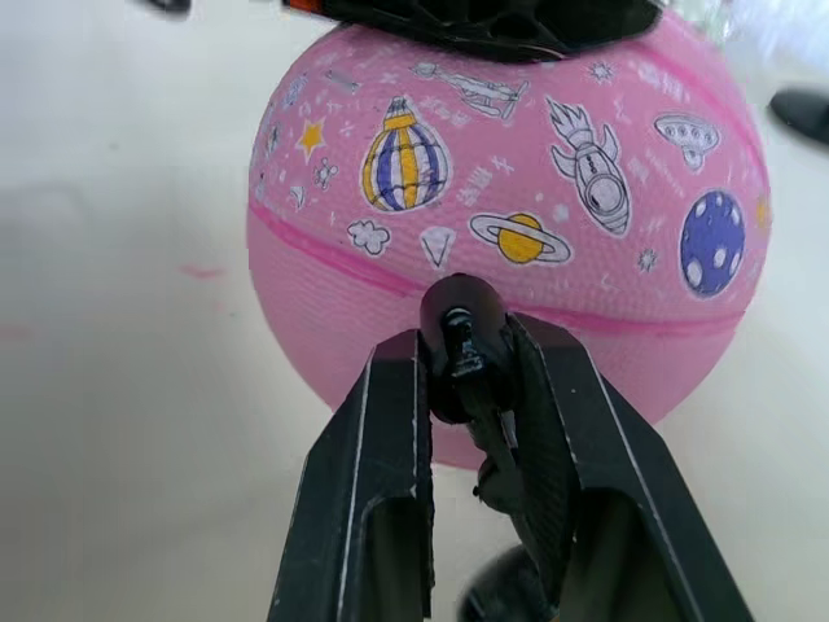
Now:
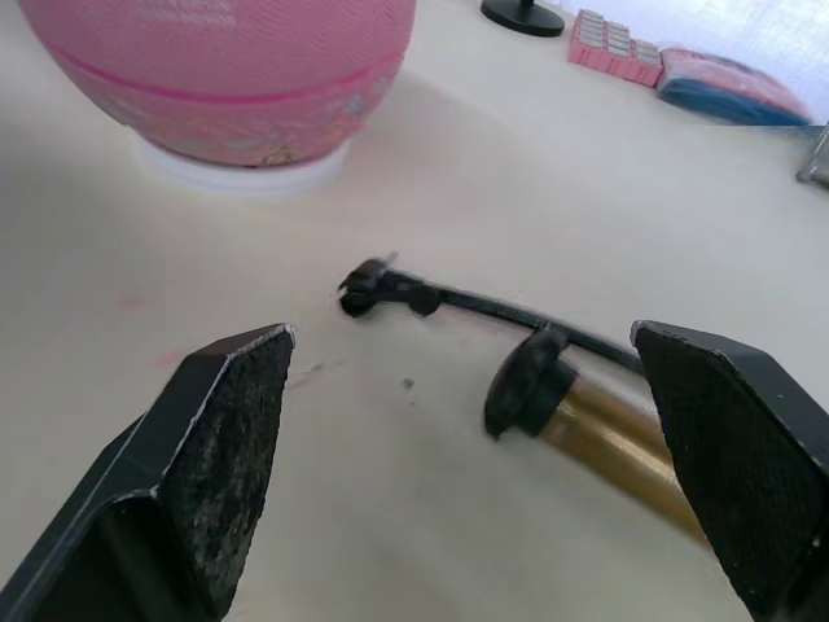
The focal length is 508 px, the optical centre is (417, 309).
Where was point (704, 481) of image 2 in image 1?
on the gripper
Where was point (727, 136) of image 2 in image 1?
out of view
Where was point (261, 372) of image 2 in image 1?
on the gripper
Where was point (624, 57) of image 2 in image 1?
out of view
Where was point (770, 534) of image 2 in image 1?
on the gripper
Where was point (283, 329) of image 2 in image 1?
on the gripper
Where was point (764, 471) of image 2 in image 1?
on the gripper
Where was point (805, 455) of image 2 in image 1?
on the gripper
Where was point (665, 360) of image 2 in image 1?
on the gripper
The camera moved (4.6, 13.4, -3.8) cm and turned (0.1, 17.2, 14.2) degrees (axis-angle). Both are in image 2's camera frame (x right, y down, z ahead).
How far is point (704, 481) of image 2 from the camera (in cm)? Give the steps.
Same point in image 1: it moves with the camera, so can't triangulate
Depth by eye ≈ 7.8 cm
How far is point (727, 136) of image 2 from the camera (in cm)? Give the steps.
Same point in image 1: out of view, so can't triangulate
Depth by eye ≈ 48.4 cm
